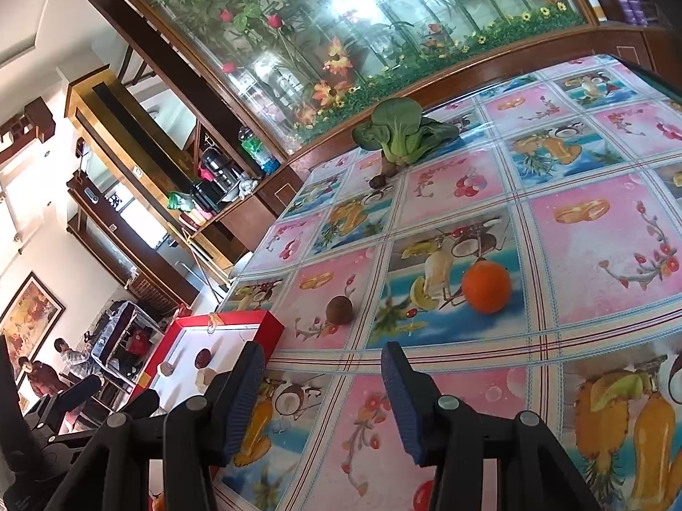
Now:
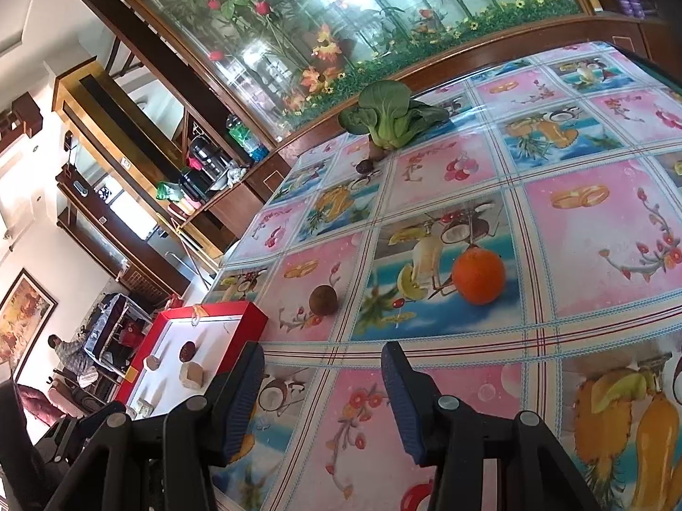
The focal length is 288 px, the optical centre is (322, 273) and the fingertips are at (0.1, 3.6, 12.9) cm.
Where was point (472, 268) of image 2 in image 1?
[480, 279]
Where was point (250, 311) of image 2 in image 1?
[267, 320]
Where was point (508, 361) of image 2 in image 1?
[513, 366]
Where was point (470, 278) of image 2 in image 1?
[478, 289]
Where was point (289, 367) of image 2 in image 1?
[305, 373]
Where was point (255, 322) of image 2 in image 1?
[271, 331]
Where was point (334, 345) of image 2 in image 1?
[349, 352]
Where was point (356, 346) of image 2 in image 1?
[371, 353]
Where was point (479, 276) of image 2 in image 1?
[486, 287]
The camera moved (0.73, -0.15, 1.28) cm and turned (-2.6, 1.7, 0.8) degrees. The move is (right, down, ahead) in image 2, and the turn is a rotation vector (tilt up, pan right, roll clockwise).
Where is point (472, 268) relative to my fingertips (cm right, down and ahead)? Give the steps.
In image 1: (480, 279)
Lens distortion: too large to triangulate
Depth by eye ≈ 14.4 cm
Right of the camera ≈ 8.3 cm
Down from the camera ≈ -0.3 cm
Offset = (right, down, depth) − fingertips = (8.3, -0.3, 14.4) − (0.1, 3.6, 12.9) = (8.2, -3.9, 1.5) cm
Would the fingertips close on that exact spot? no
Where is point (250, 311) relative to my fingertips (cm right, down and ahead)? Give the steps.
In image 1: (267, 320)
Lens distortion: small
With the camera's turn undone = (267, 320) rotated by (2.6, -1.7, -0.8) degrees = (259, 308)
Disparity in x = 259 − 250 = 9 px, too small to triangulate
Depth by eye ≈ 28.1 cm
Right of the camera ≈ -7.3 cm
Down from the camera ≈ 3.9 cm
Offset = (right, down, depth) − fingertips = (-7.3, 3.9, 28.1) − (0.1, 3.6, 12.9) = (-7.4, 0.3, 15.2) cm
Would the fingertips close on that exact spot? no
